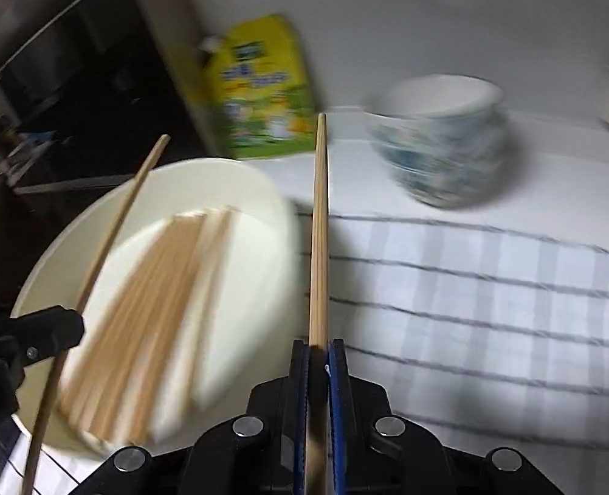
For this image, determine the depth of the spot at pixel column 530, row 95. Roughly is fine. -> It's about 32 cm away.
Please report the distance between the lens and the spot at pixel column 163, row 290. Roughly is fine. -> Around 32 cm.
Between the spot at pixel column 490, row 355 and the spot at pixel column 62, row 97, how far is it? Roughly is fine. -> I get 65 cm.
The spot at pixel column 62, row 97 nearer to the lens than the spot at pixel column 490, row 355? Reply YES or NO. -> NO.
Now find how far the spot at pixel column 163, row 290 is from the spot at pixel column 530, row 95. Roughly is fine. -> I'd say 42 cm.
Which is nearer to the camera, would you say: the spot at pixel column 350, row 469 or the spot at pixel column 592, row 368? -> The closer one is the spot at pixel column 350, row 469.
For this image, is the spot at pixel column 441, row 421 less than 10 cm away from the camera? Reply YES or NO. -> NO.
